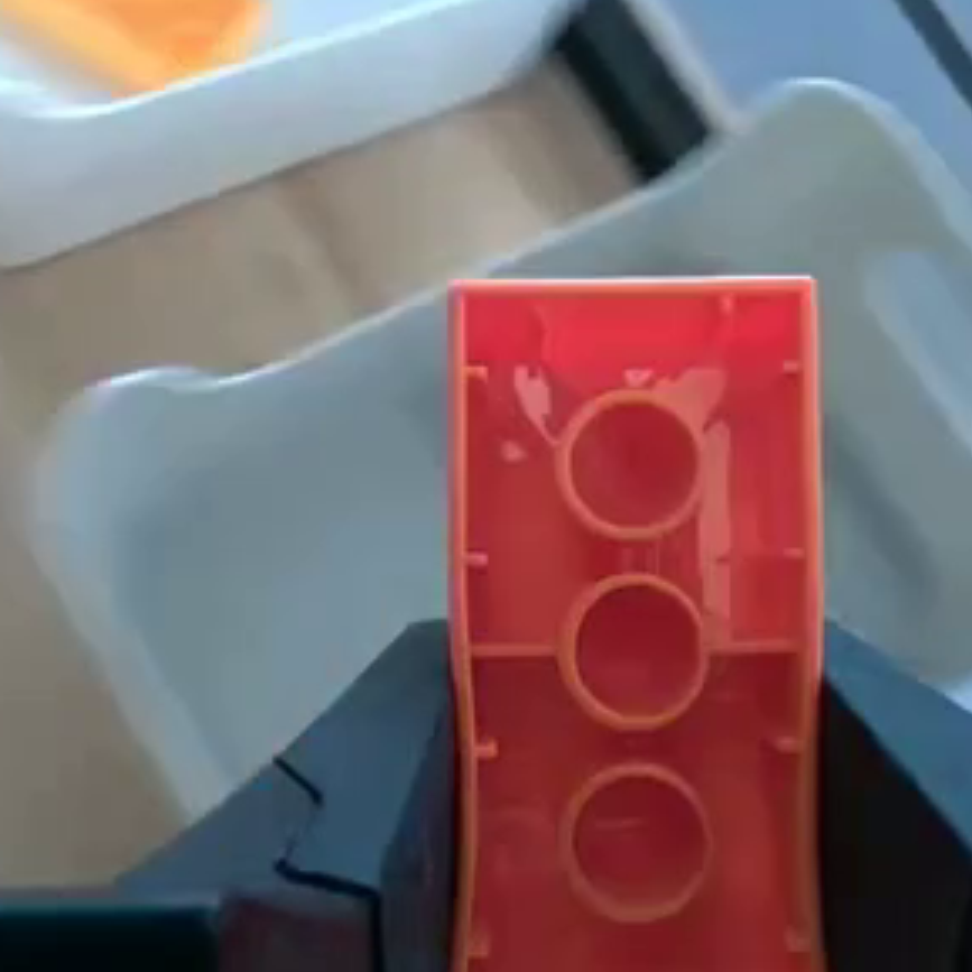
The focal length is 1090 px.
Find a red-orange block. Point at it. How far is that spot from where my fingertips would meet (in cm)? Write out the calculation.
Where the fingertips would meet: at (612, 669), depth ≈ 10.9 cm
Red-orange block: at (633, 381), depth ≈ 9.0 cm
Ahead = object depth - fingertip depth = 9.0 - 10.9 = -1.9 cm
Right of the fingertips ≈ 0.0 cm
Down from the fingertips ≈ -2.7 cm
Distance = sqrt(ahead^2 + right^2 + down^2) = sqrt((-1.9)^2 + 0.0^2 + (-2.7)^2) = 3.3 cm
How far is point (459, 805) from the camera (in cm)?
8.9
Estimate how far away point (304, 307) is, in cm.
26.8
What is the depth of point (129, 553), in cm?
23.6
